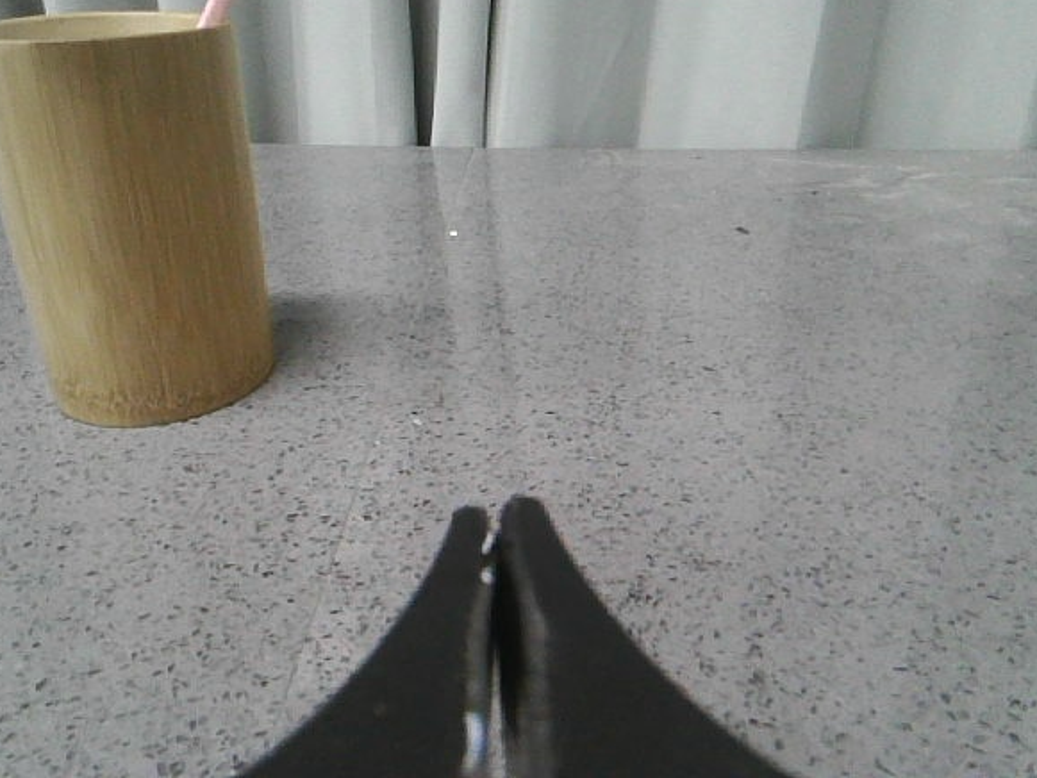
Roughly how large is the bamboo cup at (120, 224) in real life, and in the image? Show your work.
Actual span ~ 14.6 cm
Opposite edges: (92, 12), (147, 422)
Span in pixels = sqrt((147 - 92)**2 + (422 - 12)**2) = 414 px
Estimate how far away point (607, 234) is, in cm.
48.6
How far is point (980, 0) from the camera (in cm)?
61.4
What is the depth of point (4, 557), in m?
0.242
